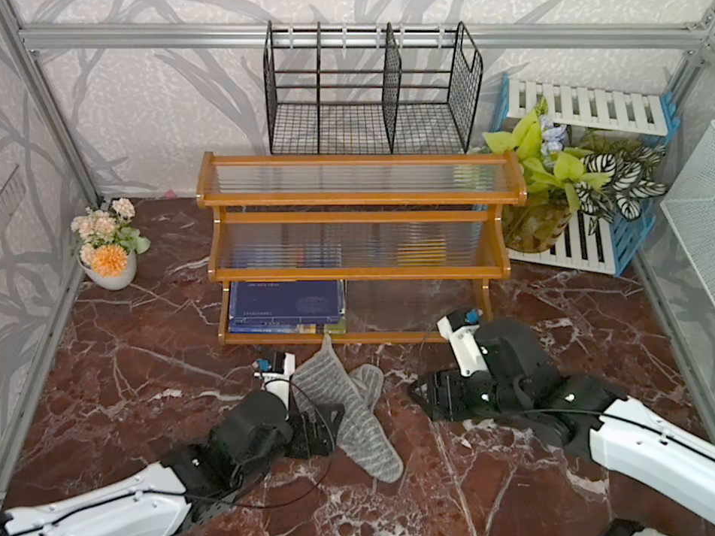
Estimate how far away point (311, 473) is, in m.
0.854
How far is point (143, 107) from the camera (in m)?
1.095
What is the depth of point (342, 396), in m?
0.895
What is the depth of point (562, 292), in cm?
107.3
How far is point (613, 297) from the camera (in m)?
1.070
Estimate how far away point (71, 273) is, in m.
1.161
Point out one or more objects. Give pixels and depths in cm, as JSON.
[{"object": "blue book", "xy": [318, 307], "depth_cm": 99.5}, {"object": "green potted plant", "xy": [564, 178], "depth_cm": 92.7}, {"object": "black wire mesh organizer", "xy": [331, 90], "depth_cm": 107.3}, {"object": "white and blue slatted crate", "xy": [650, 120], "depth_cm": 97.5}, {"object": "flower pot with orange flowers", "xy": [108, 246], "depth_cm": 99.3}]
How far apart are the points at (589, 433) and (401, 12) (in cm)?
72.6
